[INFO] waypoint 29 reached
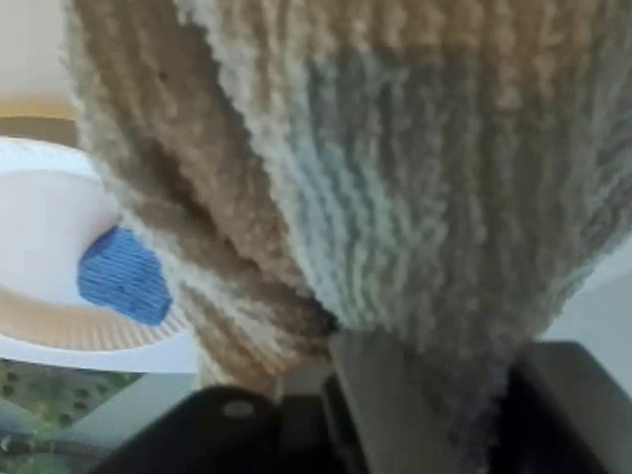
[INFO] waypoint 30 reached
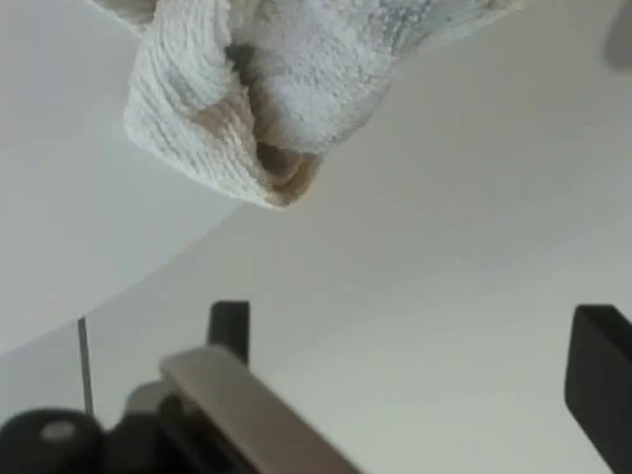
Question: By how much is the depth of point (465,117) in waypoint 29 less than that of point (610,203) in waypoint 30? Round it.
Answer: 16 inches

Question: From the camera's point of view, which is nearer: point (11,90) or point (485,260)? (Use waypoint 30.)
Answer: point (11,90)

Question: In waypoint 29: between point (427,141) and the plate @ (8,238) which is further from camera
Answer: the plate @ (8,238)

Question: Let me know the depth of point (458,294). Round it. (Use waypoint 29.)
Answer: 5 inches

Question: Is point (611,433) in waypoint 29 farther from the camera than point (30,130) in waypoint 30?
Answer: no

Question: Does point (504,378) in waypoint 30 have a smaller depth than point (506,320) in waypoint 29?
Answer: no

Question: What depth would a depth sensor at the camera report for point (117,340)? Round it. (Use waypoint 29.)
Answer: 28 inches

